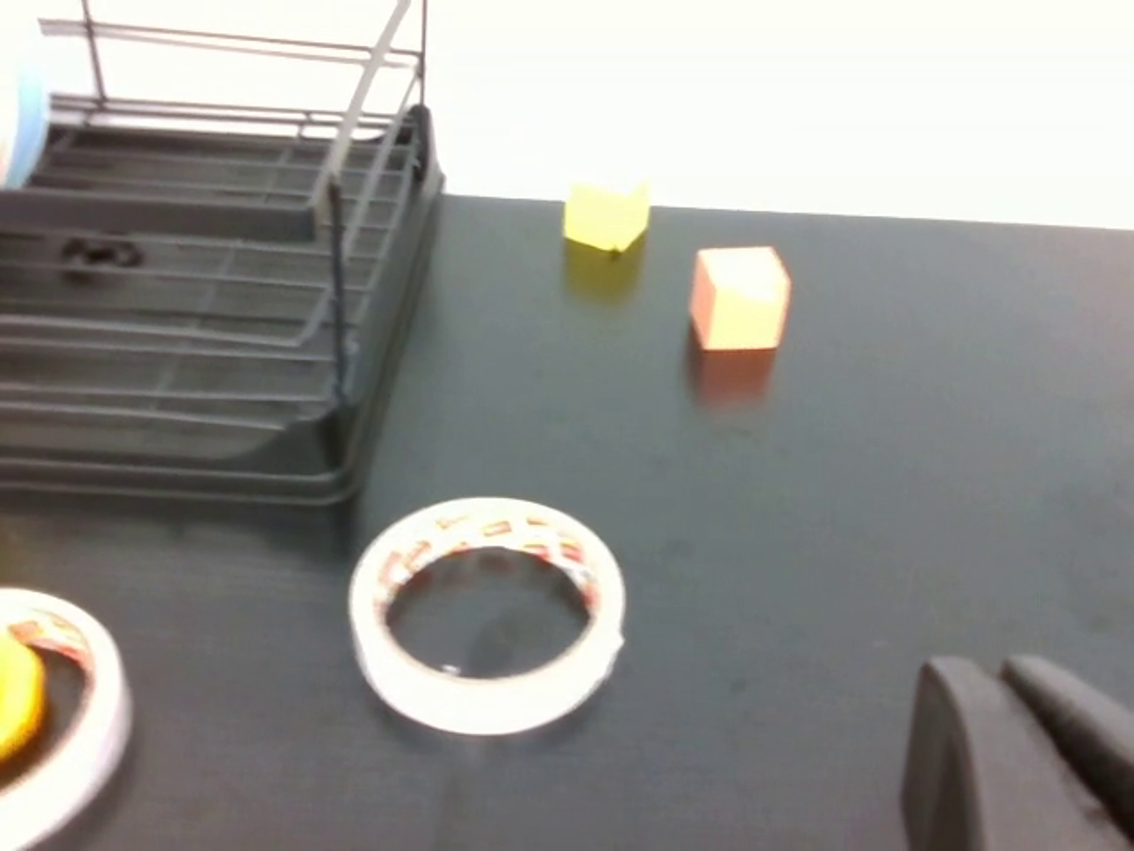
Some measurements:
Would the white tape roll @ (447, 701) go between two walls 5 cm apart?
no
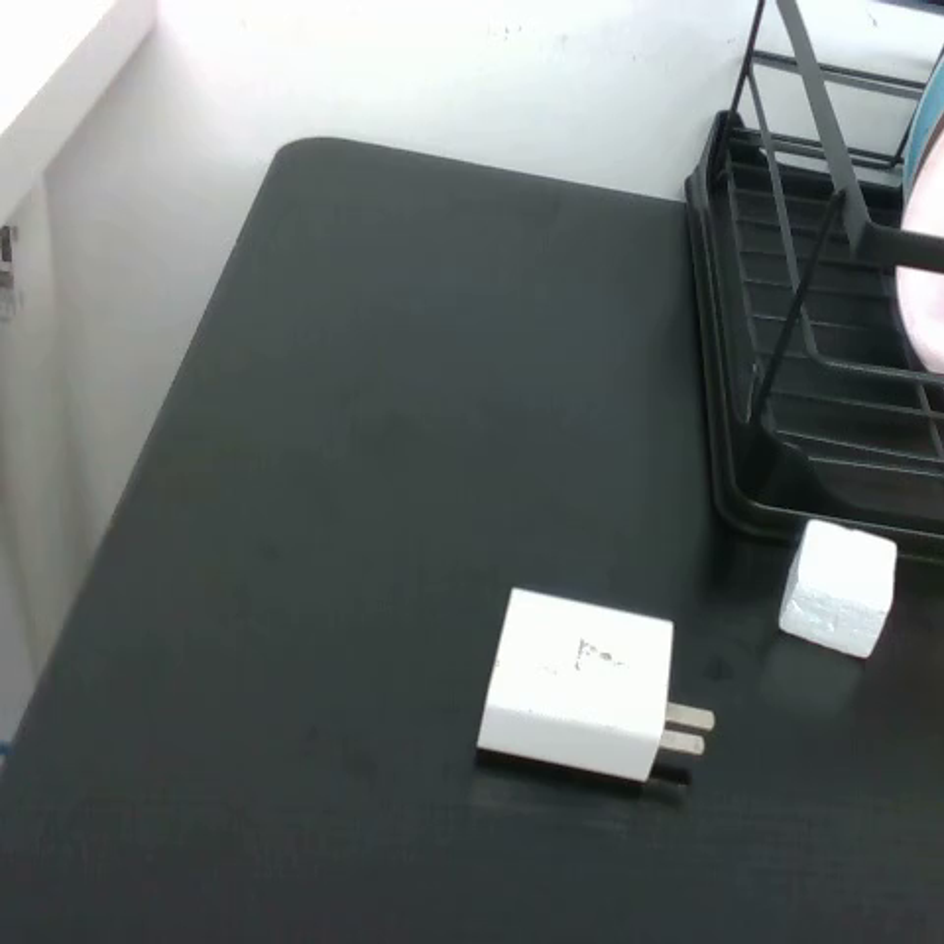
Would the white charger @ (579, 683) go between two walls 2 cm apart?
no
